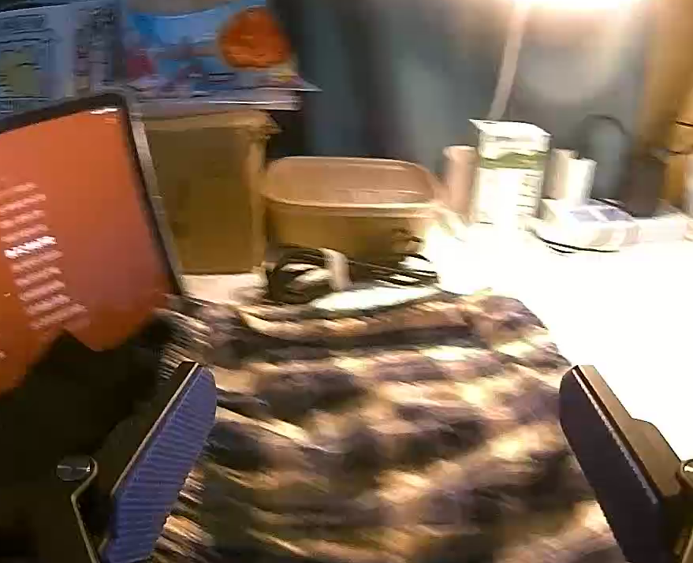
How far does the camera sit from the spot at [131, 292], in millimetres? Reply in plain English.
The distance from the camera to the spot at [131, 292] is 307 millimetres.
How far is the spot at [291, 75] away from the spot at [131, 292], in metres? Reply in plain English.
Between the spot at [291, 75] and the spot at [131, 292], the distance is 0.253 metres.
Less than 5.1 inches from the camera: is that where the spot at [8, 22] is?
no
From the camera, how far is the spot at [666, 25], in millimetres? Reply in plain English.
The spot at [666, 25] sits 375 millimetres from the camera.
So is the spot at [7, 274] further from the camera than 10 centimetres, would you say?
yes
